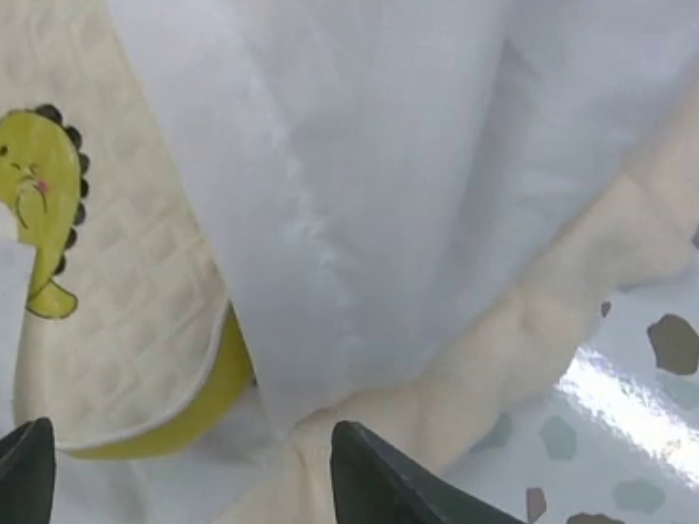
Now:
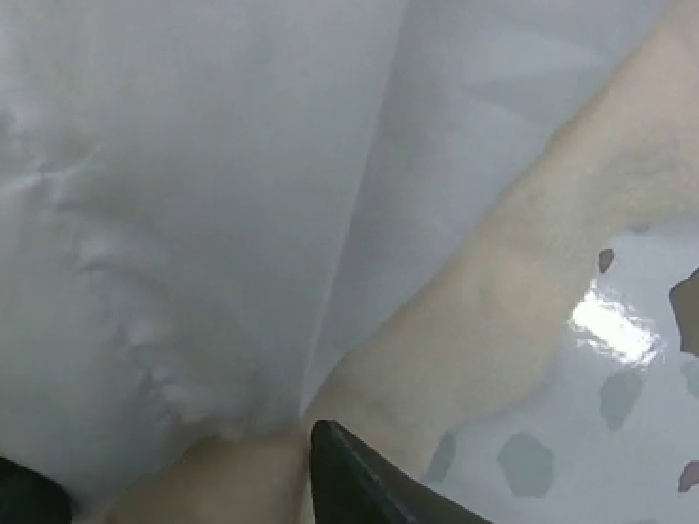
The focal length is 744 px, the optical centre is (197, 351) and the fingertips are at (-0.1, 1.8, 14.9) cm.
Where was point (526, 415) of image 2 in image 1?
[556, 404]
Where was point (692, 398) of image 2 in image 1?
[666, 398]
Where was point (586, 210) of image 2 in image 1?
[585, 274]
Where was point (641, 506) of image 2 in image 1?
[635, 469]
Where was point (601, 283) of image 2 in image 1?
[603, 322]
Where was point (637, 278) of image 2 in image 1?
[626, 320]
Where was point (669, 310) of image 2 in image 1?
[647, 340]
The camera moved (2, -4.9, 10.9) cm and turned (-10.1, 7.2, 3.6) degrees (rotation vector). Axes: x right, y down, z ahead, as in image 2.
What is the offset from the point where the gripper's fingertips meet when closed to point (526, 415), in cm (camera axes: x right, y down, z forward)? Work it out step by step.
In image 1: (556, 404)
Lens distortion: small
Corrected for the turn = (556, 404) rotated by (10.1, -7.2, -3.6) degrees = (447, 254)
Disparity in y = 254 - 415 = -161 px
Pixels from centre = 254 - 351 = -97 px
Depth = (focal length * move down - pixels from centre * move ahead) / disparity = (744 * (-4.9) - (-97) * 10.9) / (-161) = (-3645.6 - (-1057.3)) / (-161) = -2588.3 / (-161) = 16.1 cm
Right of the camera = (x - centre x) * depth / focal length = (526 - 197) * 16.1 / 744 = 7.1 cm
Down from the camera = (y - centre y) * depth / focal length = (415 - 351) * 16.1 / 744 = 1.4 cm
Offset = (right, down, depth) - fingertips = (7.1, 1.4, 16.1) - (-0.1, 1.8, 14.9) = (7.2, -0.4, 1.2) cm
If I closed now, would that point be between the fingertips? no
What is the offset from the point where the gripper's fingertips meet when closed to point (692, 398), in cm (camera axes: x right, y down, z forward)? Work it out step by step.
In image 1: (666, 398)
Lens distortion: small
Corrected for the turn = (666, 398) rotated by (10.1, -7.2, -3.6) degrees = (545, 243)
Disparity in y = 243 - 398 = -155 px
Pixels from centre = 243 - 351 = -108 px
Depth = (focal length * move down - pixels from centre * move ahead) / disparity = (744 * (-4.9) - (-108) * 10.9) / (-155) = (-3645.6 - (-1177.2)) / (-155) = -2468.4 / (-155) = 15.9 cm
Right of the camera = (x - centre x) * depth / focal length = (692 - 197) * 15.9 / 744 = 10.6 cm
Down from the camera = (y - centre y) * depth / focal length = (398 - 351) * 15.9 / 744 = 1.0 cm
Offset = (right, down, depth) - fingertips = (10.6, 1.0, 15.9) - (-0.1, 1.8, 14.9) = (10.7, -0.8, 1.0) cm
If I closed now, would that point be between the fingertips? no
